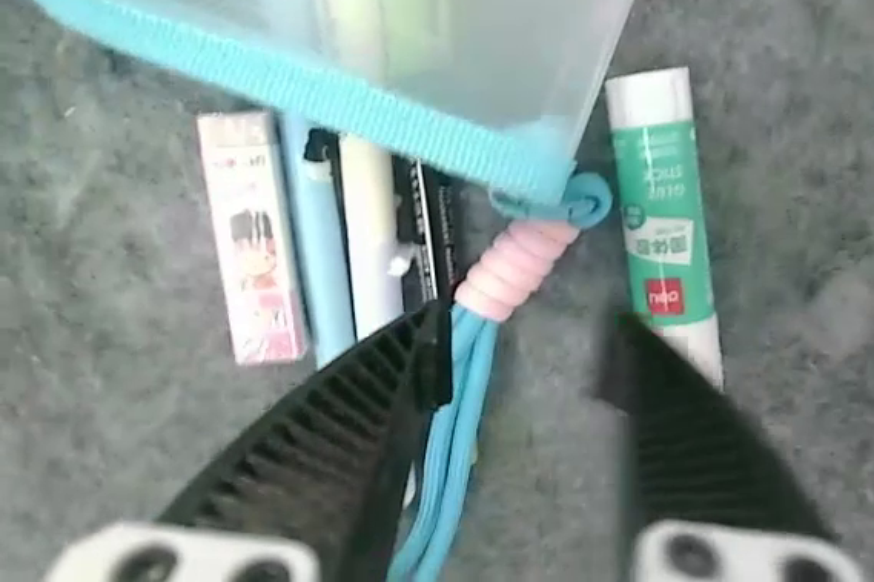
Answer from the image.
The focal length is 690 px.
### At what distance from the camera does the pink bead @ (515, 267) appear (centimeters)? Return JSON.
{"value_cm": 17.0}

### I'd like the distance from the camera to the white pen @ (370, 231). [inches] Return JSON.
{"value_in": 6.9}

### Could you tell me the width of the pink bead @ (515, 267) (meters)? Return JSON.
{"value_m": 0.016}

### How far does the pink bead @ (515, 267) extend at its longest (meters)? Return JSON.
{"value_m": 0.030}

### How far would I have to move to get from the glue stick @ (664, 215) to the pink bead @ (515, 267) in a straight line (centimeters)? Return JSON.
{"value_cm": 3.9}

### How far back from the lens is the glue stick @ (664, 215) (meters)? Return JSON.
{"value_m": 0.171}

